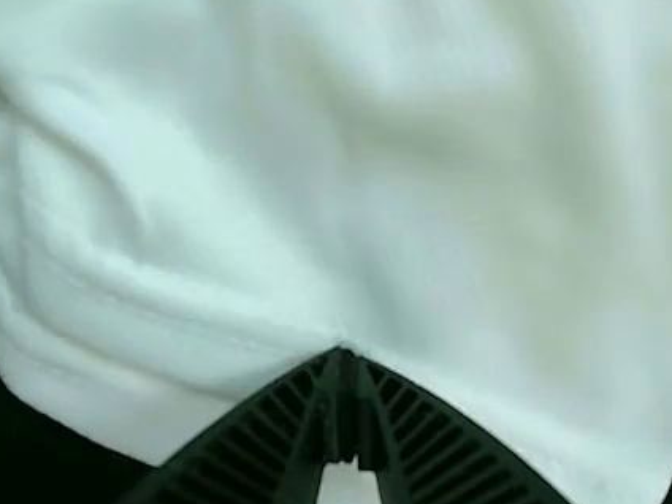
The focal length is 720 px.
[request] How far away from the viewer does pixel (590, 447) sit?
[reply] 15.1 cm.
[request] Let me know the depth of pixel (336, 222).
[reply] 14.5 cm.
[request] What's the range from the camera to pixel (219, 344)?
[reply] 14.2 cm.
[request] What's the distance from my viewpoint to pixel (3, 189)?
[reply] 14.0 cm.
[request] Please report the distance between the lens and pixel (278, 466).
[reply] 11.0 cm.
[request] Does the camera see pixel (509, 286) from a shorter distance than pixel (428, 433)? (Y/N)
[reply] N.
